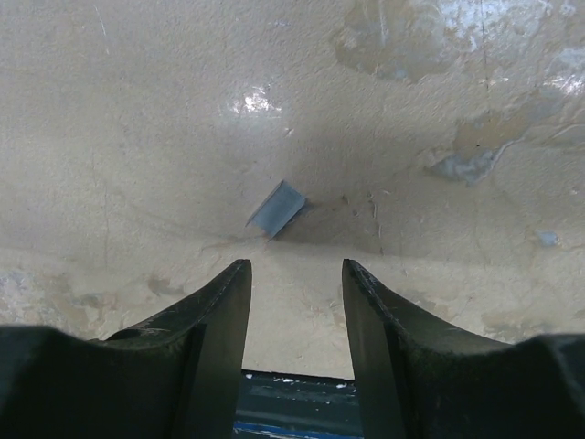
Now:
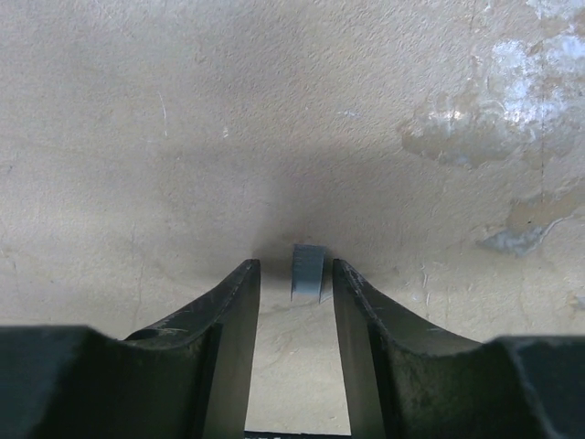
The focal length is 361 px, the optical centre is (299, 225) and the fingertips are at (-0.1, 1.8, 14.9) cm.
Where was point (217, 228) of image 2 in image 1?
[167, 153]
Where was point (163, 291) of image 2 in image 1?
[127, 219]
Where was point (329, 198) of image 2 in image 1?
[270, 120]
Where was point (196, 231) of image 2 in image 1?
[148, 157]
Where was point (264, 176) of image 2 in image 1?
[205, 97]
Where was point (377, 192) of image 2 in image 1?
[316, 112]
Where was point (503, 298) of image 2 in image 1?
[457, 232]
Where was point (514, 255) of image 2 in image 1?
[465, 183]
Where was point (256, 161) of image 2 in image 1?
[195, 80]
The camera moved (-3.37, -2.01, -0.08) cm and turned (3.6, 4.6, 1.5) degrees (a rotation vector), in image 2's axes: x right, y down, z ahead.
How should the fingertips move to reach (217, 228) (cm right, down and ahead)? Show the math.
Same point in image 1: (167, 153)
Lens distortion: small
With the camera's turn undone = (167, 153) rotated by (-3.6, -4.6, -1.5) degrees = (133, 178)
Shift in x = 133 - 217 = -84 px
Pixels from centre = 133 - 299 = -166 px
Depth = (focal length · move right - pixels from centre · move ahead) / shift = (361 · (-3.37) - (-166) · (-0.08)) / (-84) = (-1216.57 - 13.28) / (-84) = -1229.85 / (-84) = 14.6 cm
Right of the camera = (x - centre x) · depth / focal length = (217 - 299) · 14.6 / 361 = -3.3 cm
Down from the camera = (y - centre y) · depth / focal length = (228 - 225) · 14.6 / 361 = 0.1 cm
From the fingertips = (right, down, depth) - fingertips = (-3.3, 0.1, 14.6) - (-0.1, 1.8, 14.9) = (-3.2, -1.7, -0.3) cm
Between the fingers? maybe
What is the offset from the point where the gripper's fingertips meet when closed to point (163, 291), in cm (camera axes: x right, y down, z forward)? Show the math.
Same point in image 1: (127, 219)
Lens distortion: small
With the camera's turn undone = (127, 219) rotated by (-3.6, -4.6, -1.5) degrees = (90, 247)
Shift in x = 90 - 163 = -73 px
Pixels from centre = 90 - 299 = -209 px
Depth = (focal length · move right - pixels from centre · move ahead) / shift = (361 · (-3.37) - (-209) · (-0.08)) / (-73) = (-1216.57 - 16.72) / (-73) = -1233.29 / (-73) = 16.9 cm
Right of the camera = (x - centre x) · depth / focal length = (163 - 299) · 16.9 / 361 = -6.4 cm
Down from the camera = (y - centre y) · depth / focal length = (291 - 225) · 16.9 / 361 = 3.1 cm
From the fingertips = (right, down, depth) - fingertips = (-6.4, 3.1, 16.9) - (-0.1, 1.8, 14.9) = (-6.3, 1.3, 2.0) cm
Between the fingers? no
